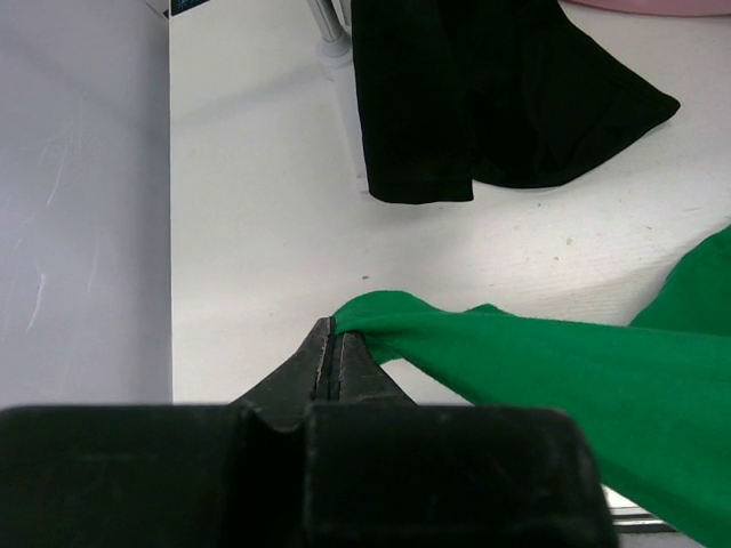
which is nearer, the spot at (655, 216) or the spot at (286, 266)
spot at (655, 216)

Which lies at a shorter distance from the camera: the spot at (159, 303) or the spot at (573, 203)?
spot at (573, 203)

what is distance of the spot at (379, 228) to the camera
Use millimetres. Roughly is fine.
482

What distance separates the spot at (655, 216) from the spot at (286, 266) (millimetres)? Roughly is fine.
367

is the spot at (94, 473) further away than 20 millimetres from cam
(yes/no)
yes

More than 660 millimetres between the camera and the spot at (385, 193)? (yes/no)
no

